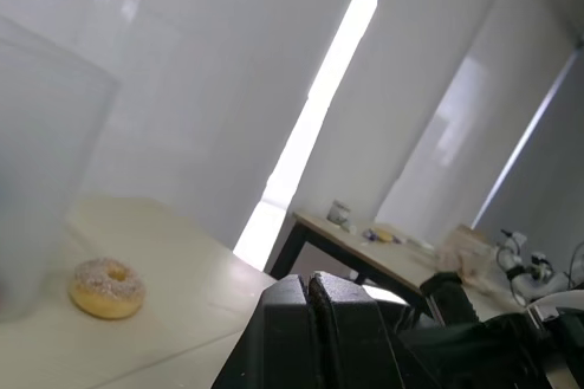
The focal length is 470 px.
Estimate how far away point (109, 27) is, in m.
0.816
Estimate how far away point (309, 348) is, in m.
0.067
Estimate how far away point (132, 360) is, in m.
0.426
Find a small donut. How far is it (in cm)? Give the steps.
Pixel: (106, 289)
Endpoints: (73, 277), (142, 300)
Size in the image = √((142 - 73)² + (300 - 277)²) = 73 px
Physical size ≈ 7.4 cm
Distance = focal length × physical size / size in the image = 470 × 7.4 / 73 = 47.6 cm
